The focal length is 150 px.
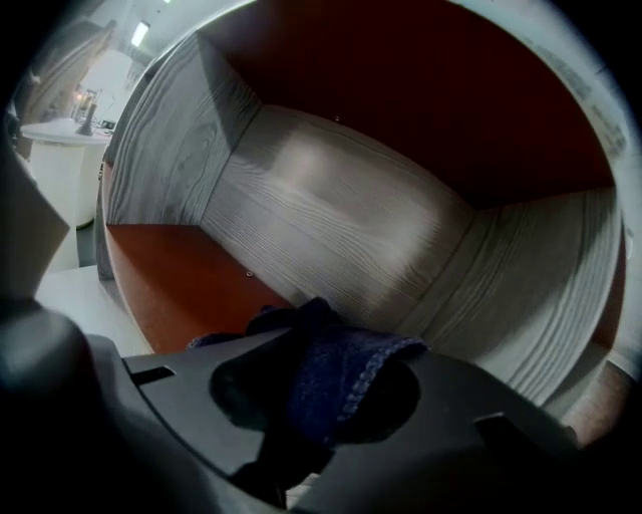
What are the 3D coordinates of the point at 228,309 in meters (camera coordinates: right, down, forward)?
(-0.081, 0.047, 0.116)

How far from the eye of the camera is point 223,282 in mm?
139

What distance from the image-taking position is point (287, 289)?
0.173 meters

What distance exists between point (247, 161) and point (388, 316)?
0.254 m

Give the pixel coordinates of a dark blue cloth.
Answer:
[336,366]

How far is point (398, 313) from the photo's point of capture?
0.147 meters

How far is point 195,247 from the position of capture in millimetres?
152

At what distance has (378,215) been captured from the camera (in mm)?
142

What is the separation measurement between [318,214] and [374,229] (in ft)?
0.195

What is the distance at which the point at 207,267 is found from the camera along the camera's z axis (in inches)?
5.56

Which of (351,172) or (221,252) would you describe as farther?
(221,252)

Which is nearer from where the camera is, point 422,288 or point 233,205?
point 422,288

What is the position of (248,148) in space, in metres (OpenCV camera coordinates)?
(-0.097, -0.142, 0.165)

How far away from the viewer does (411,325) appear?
0.126 m

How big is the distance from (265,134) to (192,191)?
12.1 cm

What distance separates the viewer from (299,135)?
14.9cm

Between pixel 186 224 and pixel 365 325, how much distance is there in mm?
272

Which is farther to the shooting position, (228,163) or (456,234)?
(228,163)
